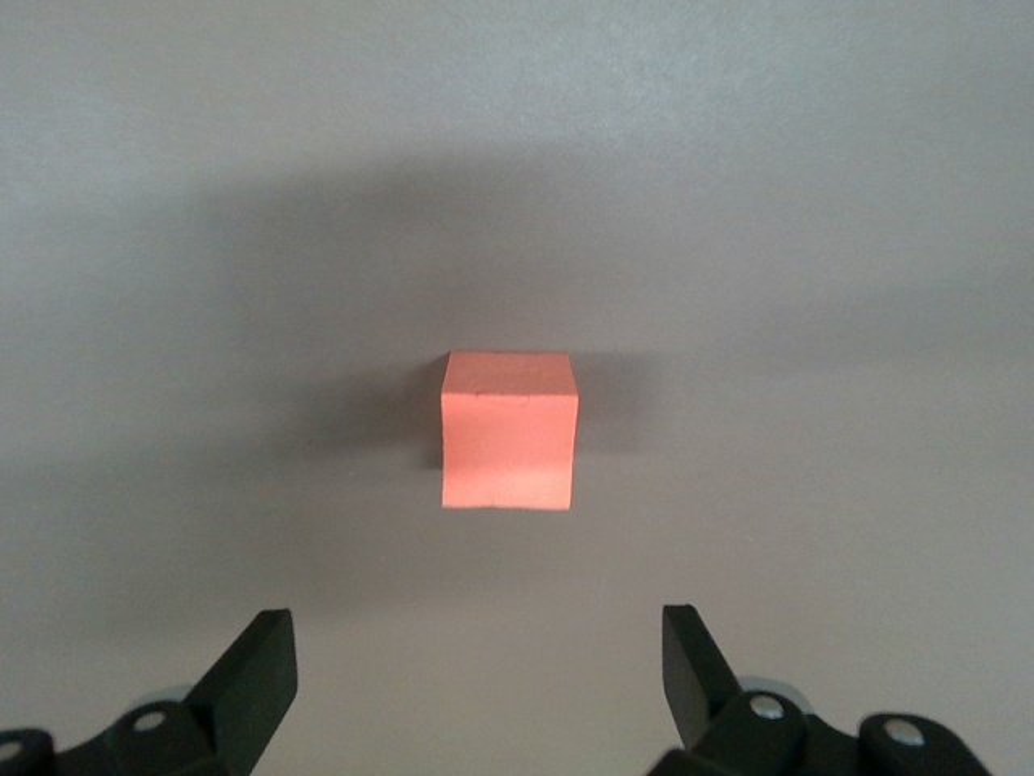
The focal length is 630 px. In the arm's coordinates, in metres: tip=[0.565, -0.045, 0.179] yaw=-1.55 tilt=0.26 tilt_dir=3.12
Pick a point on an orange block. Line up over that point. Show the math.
Orange block: pixel (508, 403)
Going straight down, the gripper lands at: (498, 412)
Offset right in the image ≈ 0.004 m
Offset up in the image ≈ 0.005 m
Image right, in the arm's axes = (cos(yaw), sin(yaw)) = (cos(-1.55), sin(-1.55)) = (0.021, -1.000)
Image up, in the arm's axes = (-sin(yaw), cos(yaw)) = (1.000, 0.021)
Move = offset right × image right + offset up × image up = 0.004 × (0.021, -1.000) + 0.005 × (1.000, 0.021) = (0.005, -0.004) m
Goal = tip + move = (0.565, -0.045) + (0.005, -0.004) = (0.570, -0.049) m
Length of the move = √(0.005² + (-0.004)²) = 0.006 m
Lined up already (within 0.02 m)? 0.006 < 0.02, so yes
